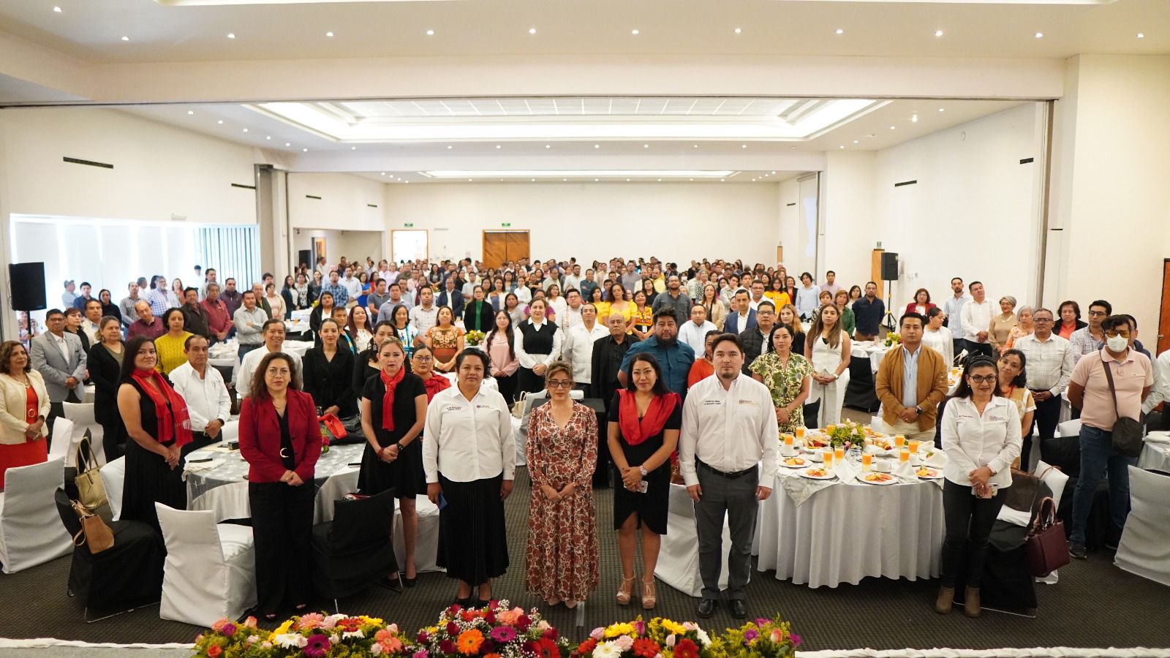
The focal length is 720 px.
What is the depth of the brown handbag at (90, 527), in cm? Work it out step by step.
Edge pixels: (74, 500), (99, 553)
Actual span ~ 32.8 cm
Span in pixels = sqrt((99 - 74)**2 + (553 - 500)**2) = 59 px
Depth = focal length * actual span / span in pixels = 720 * 32.8 / 59 = 400.3 cm
